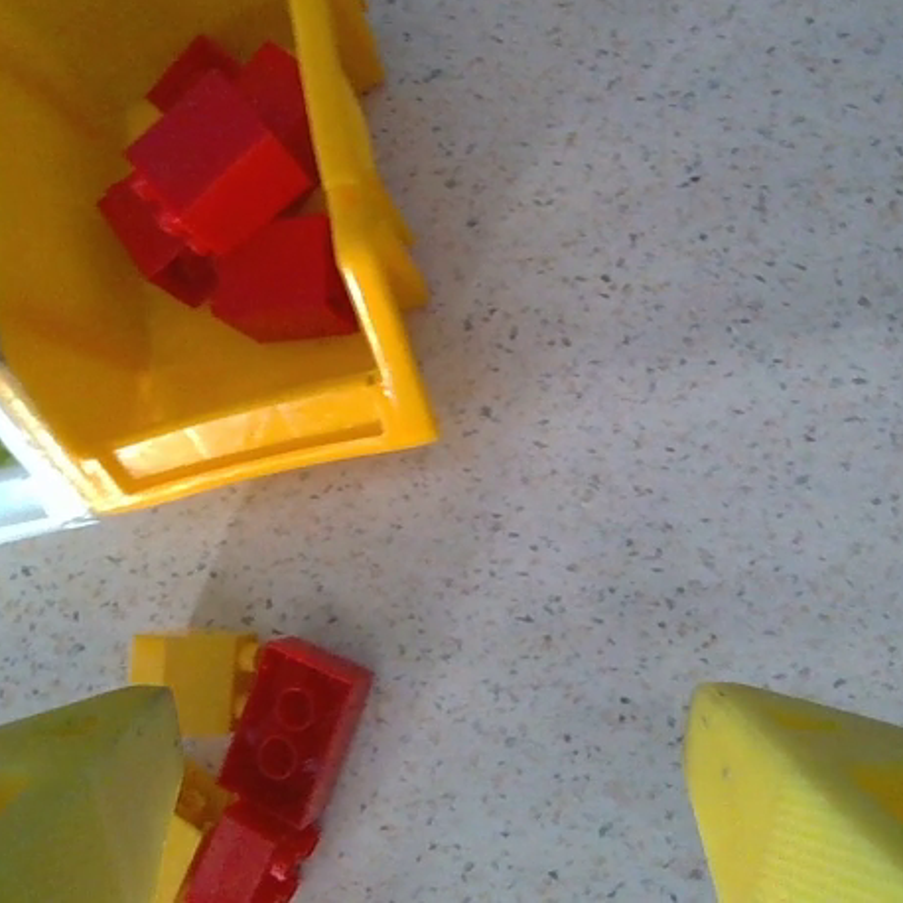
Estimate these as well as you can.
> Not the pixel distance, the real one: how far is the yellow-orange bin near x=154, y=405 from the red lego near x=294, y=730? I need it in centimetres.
Around 12.7cm, point to point.
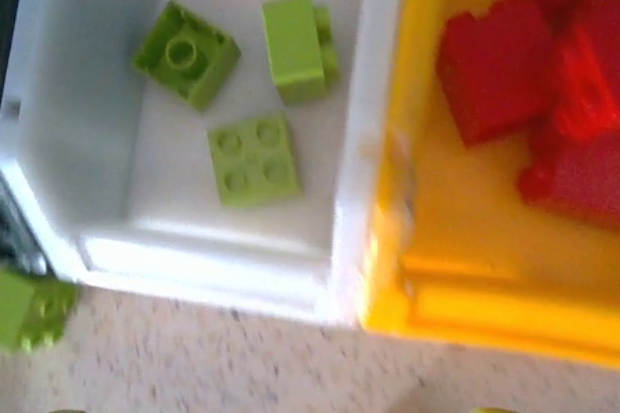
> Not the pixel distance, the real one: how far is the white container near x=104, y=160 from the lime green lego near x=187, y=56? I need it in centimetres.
Around 5.5cm, point to point.
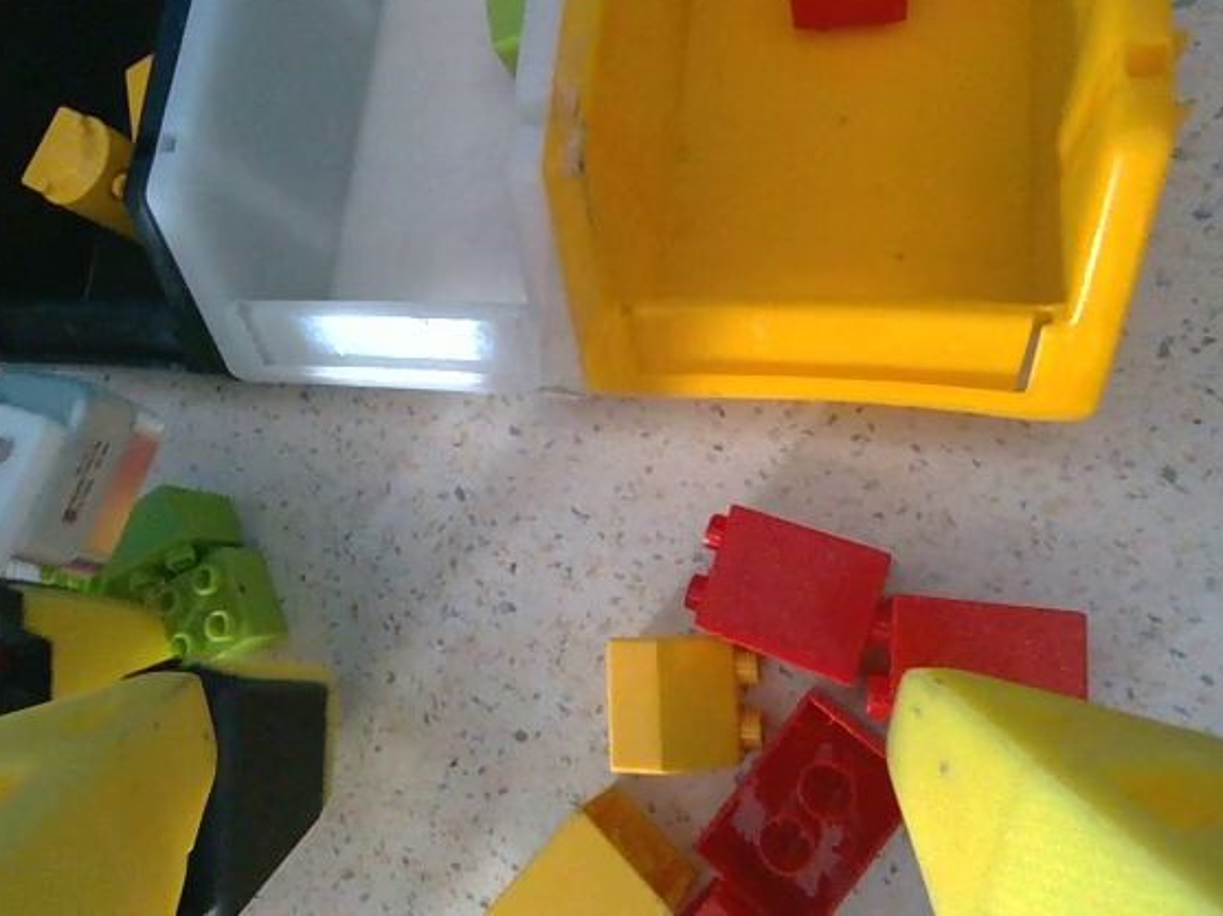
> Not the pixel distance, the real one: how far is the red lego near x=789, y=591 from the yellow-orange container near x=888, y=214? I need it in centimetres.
Around 11.2cm, point to point.
